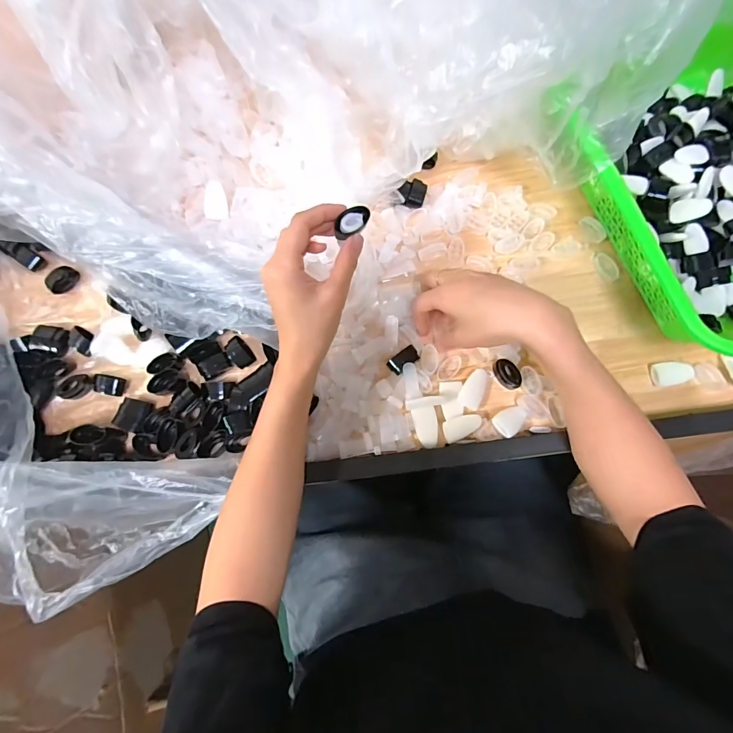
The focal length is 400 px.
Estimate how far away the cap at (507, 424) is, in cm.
39.1
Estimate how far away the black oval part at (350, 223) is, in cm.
34.0
